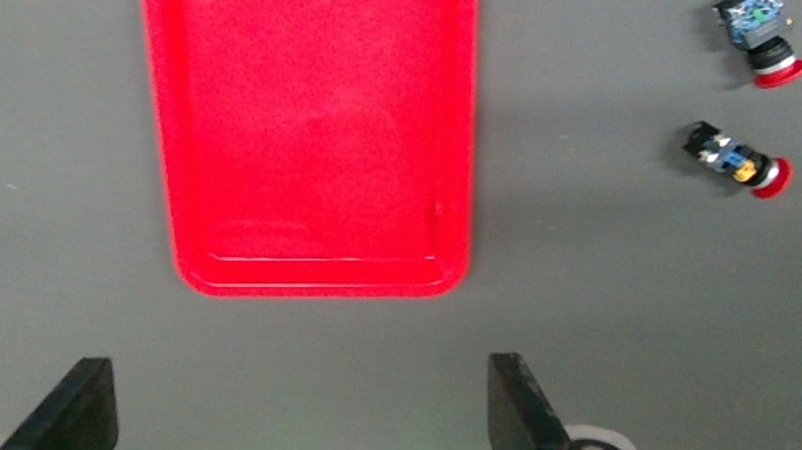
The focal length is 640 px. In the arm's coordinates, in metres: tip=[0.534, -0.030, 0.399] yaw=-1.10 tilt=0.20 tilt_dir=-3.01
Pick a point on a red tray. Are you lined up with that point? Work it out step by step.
Red tray: at (312, 32)
Spot straight below the gripper: (363, 98)
Error right in the image ≈ -0.043 m
Error up in the image ≈ 0.058 m
Image right, in the arm's axes = (cos(yaw), sin(yaw)) = (cos(-1.10), sin(-1.10)) = (0.454, -0.891)
Image up, in the arm's axes = (-sin(yaw), cos(yaw)) = (0.891, 0.454)
Move = error right × image right + error up × image up = -0.043 × (0.454, -0.891) + 0.058 × (0.891, 0.454) = (0.032, 0.065) m
New position = tip + move = (0.534, -0.030) + (0.032, 0.065) = (0.566, 0.035) m
Distance to move = √(0.032² + 0.065²) = 0.072 m
Lined up (within 0.02 m)? 0.072 ≥ 0.02, so no
